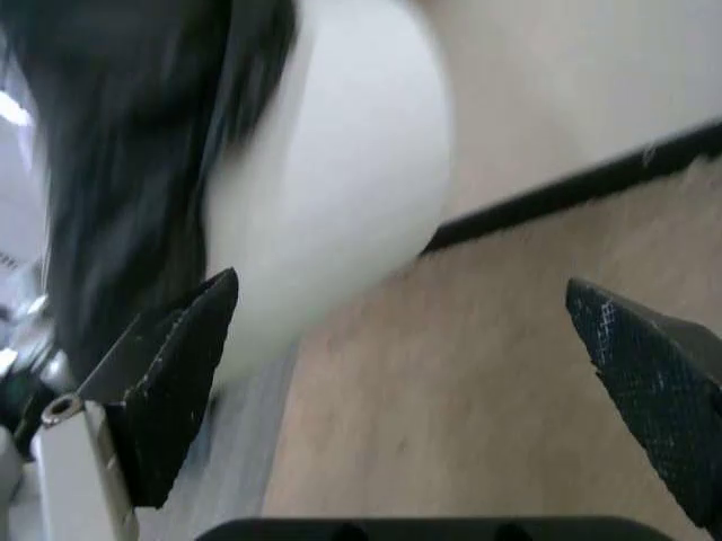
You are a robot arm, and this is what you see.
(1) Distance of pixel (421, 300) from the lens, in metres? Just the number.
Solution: 0.766
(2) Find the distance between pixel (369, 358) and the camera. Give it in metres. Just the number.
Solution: 0.798
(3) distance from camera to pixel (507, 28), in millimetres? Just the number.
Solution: 451
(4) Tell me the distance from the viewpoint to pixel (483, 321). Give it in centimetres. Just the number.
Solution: 64.8
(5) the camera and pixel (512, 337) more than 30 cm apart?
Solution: yes
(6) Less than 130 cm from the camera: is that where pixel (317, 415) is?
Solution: yes
